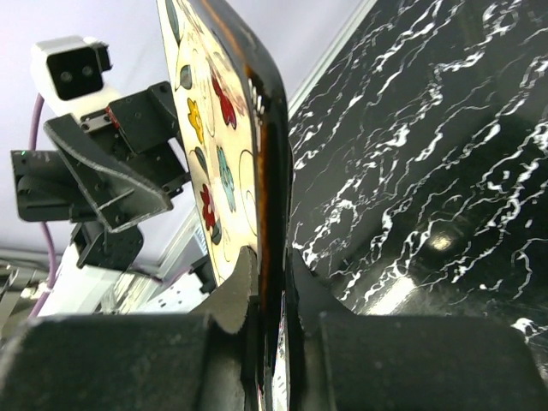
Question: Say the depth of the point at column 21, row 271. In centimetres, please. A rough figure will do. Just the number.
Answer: 70

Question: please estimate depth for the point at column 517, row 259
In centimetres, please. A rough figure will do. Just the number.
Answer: 41

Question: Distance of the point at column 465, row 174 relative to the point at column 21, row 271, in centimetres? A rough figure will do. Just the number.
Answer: 86

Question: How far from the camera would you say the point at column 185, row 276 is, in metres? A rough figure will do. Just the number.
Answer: 0.55

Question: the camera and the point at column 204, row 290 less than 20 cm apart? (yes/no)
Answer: No

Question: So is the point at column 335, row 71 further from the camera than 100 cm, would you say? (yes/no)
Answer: No

